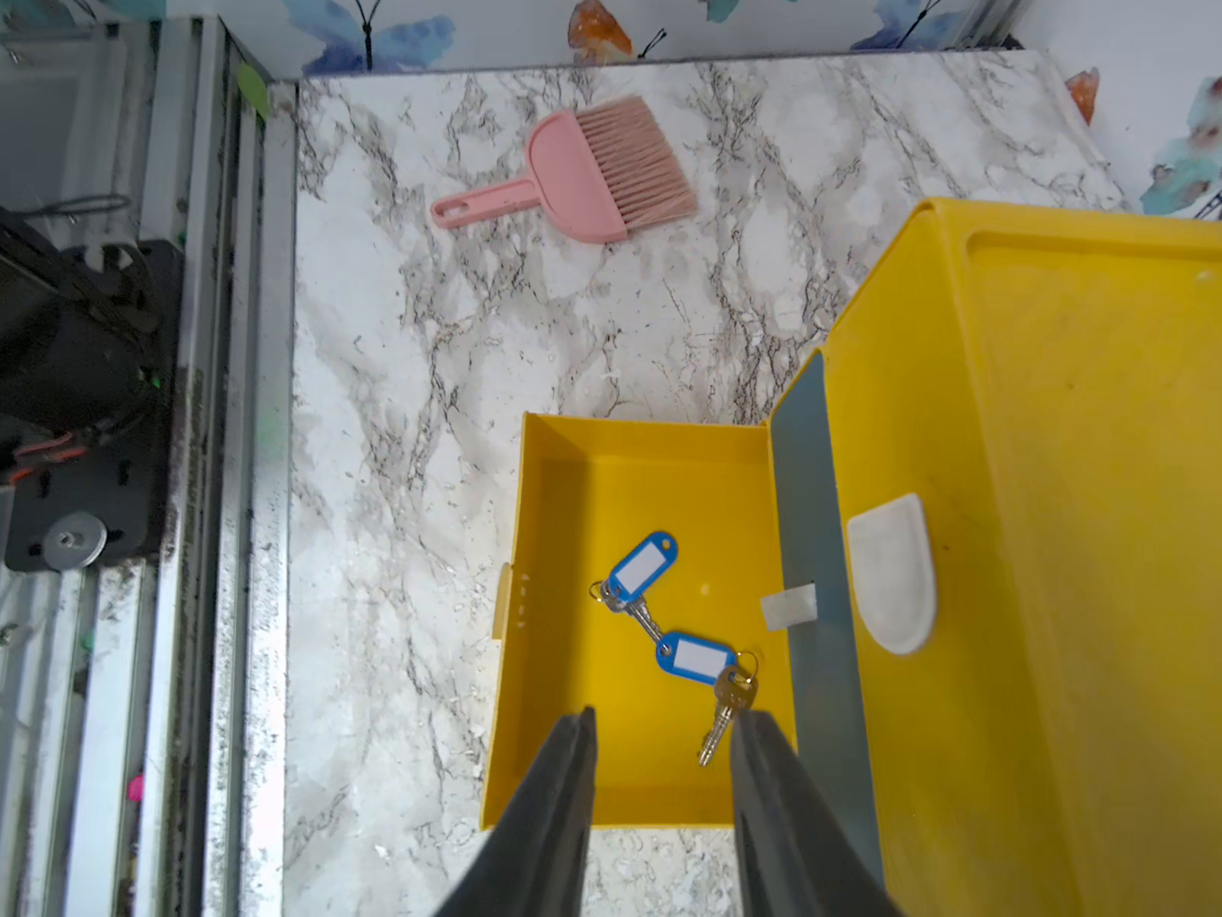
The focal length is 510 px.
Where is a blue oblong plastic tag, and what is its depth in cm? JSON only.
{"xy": [638, 571], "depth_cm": 31.4}
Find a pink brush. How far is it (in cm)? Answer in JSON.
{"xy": [608, 183], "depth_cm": 39.9}
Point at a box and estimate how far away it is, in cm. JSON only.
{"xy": [1112, 383], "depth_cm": 12.5}
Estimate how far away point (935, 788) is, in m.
0.134
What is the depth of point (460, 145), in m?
0.403
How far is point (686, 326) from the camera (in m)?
0.375
